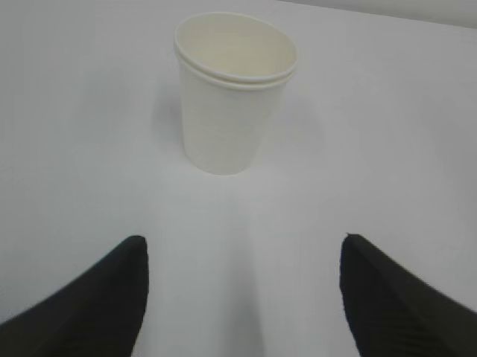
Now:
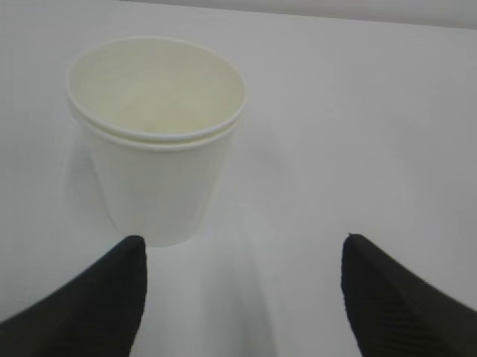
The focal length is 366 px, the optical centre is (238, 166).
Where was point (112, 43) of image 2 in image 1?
[200, 12]
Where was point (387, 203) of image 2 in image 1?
[403, 168]
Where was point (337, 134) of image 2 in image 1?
[367, 110]
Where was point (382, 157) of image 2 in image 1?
[405, 133]
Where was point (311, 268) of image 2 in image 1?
[331, 205]
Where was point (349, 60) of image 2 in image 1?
[388, 51]
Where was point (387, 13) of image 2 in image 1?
[431, 12]
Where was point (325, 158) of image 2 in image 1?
[354, 128]
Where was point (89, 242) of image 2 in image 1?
[164, 164]
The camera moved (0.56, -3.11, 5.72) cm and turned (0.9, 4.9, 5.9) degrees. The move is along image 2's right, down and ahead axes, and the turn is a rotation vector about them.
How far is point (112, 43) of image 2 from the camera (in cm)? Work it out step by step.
Same point in image 1: (200, 12)
Lens distortion: small
With the camera's turn undone = (200, 12) rotated by (-0.9, -4.9, -5.9) degrees = (153, 23)
Shift in x = 153 − 112 = 41 px
Pixels from centre = 153 − 238 = -85 px
Depth = (focal length × move right − pixels from centre × move ahead) / shift = (366 × 0.56 − (-85) × 5.72) / 41 = (204.96 − (-486.2)) / 41 = 691.16 / 41 = 16.9 cm
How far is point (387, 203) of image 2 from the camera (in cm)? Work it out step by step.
Same point in image 1: (403, 168)
Lens distortion: small
With the camera's turn undone = (403, 168) rotated by (-0.9, -4.9, -5.9) degrees = (366, 159)
Shift in y = 159 − 203 = -44 px
Pixels from centre = 159 − 166 = -7 px
Depth = (focal length × move down − pixels from centre × move ahead) / shift = (366 × (-3.11) − (-7) × 5.72) / (-44) = (-1138.26 − (-40.04)) / (-44) = -1098.22 / (-44) = 25.0 cm
